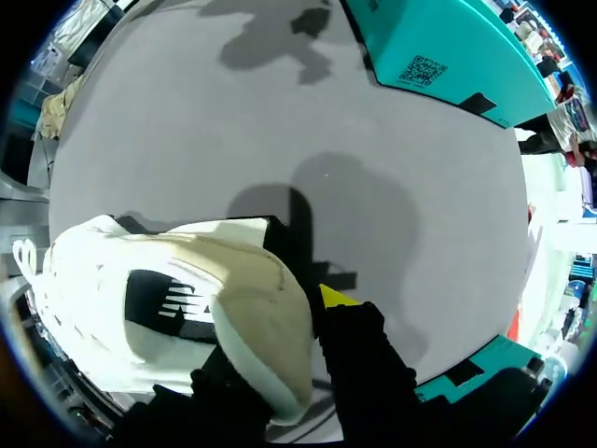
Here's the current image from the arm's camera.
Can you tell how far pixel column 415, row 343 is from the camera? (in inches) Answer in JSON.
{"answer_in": 6.6}

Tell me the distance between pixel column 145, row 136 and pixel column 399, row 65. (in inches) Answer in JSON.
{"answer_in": 10.7}

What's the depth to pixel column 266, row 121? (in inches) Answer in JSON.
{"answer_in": 6.4}

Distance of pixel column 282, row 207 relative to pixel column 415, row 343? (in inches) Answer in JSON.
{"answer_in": 8.6}

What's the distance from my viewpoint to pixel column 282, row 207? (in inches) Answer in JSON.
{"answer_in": 6.4}

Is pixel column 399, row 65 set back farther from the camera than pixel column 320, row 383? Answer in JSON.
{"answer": false}

